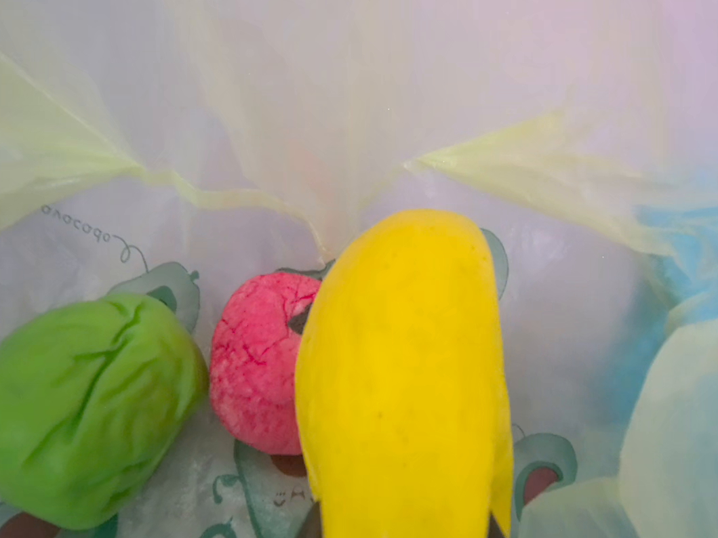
The yellow fruit at (399, 375) appears at a camera distance of 0.078 meters.
Given the green fruit at (75, 410) and the point at (402, 314), the farther one from the lens is the green fruit at (75, 410).
Along the camera's viewing axis, the point at (481, 371) is 0.084 meters out.
The distance from the camera to the point at (470, 253) is 0.094 meters.
The picture puts the point at (407, 314) at a depth of 0.082 meters.
The picture puts the point at (329, 494) at a depth of 0.078 meters.
The point at (62, 297) has a depth from the camera of 0.235 meters.
